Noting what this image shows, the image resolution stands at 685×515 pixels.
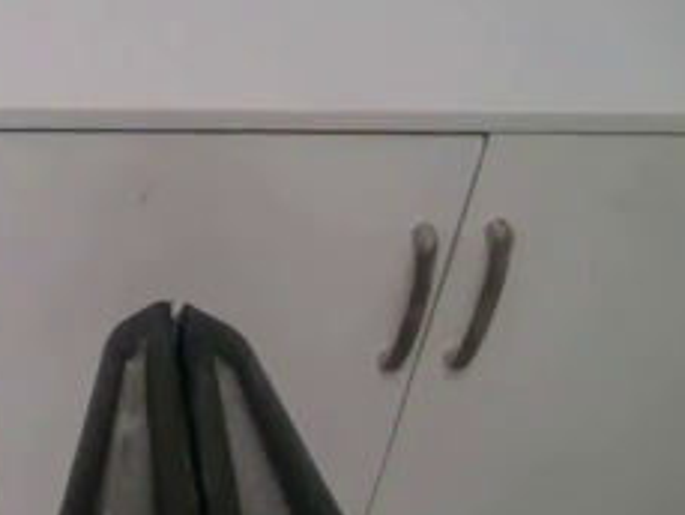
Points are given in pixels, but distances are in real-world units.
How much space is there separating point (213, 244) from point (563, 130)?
0.183 metres

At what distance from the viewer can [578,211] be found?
1.908 feet

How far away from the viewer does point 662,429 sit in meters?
0.704

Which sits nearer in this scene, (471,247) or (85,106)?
(85,106)

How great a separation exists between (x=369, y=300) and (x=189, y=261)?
0.110 m

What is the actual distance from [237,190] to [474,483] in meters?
0.299

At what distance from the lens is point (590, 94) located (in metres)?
0.562

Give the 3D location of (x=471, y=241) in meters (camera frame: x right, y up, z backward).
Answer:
(0.066, 0.007, -0.575)

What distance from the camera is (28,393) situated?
21.34 inches

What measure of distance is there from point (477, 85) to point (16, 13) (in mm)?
250

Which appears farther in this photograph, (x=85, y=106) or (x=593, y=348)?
(x=593, y=348)

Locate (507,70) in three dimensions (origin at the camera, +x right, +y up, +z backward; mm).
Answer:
(81, 96, -574)

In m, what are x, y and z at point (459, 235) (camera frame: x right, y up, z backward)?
(0.059, 0.010, -0.570)

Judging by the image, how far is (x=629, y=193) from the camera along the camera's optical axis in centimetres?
58.4

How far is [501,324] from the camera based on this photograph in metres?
0.617

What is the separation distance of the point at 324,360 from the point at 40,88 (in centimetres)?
23.3

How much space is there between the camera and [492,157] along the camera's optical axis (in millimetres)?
547

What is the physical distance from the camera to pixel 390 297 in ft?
1.910

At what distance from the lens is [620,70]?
59.7 centimetres

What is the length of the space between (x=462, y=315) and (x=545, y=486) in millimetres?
179
